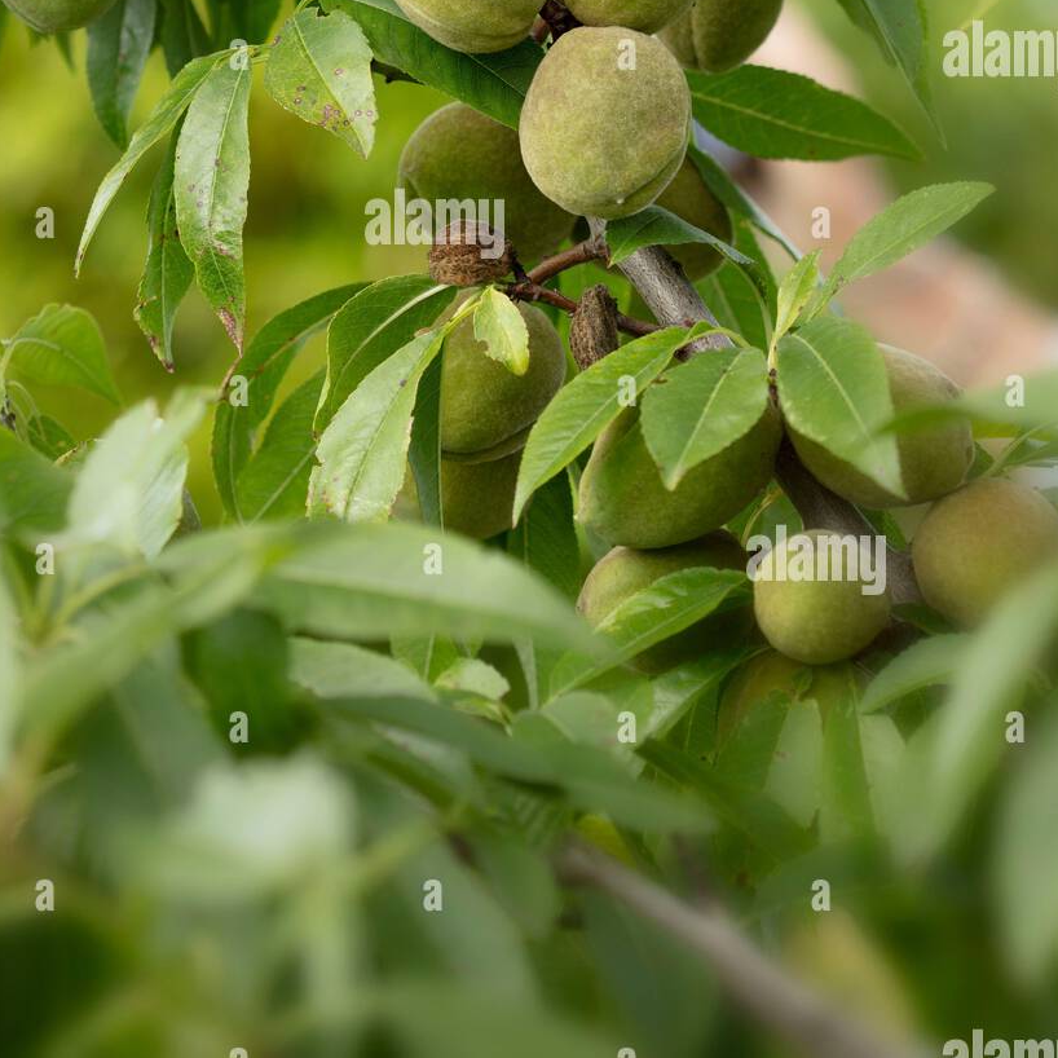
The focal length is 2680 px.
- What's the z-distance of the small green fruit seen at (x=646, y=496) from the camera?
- 52 cm
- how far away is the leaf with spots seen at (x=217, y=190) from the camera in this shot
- 54 cm
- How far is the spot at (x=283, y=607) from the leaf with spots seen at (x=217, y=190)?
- 15 cm
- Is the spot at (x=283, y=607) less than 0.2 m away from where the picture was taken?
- no
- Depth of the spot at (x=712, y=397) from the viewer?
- 49 cm
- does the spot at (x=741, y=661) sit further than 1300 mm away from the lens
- no
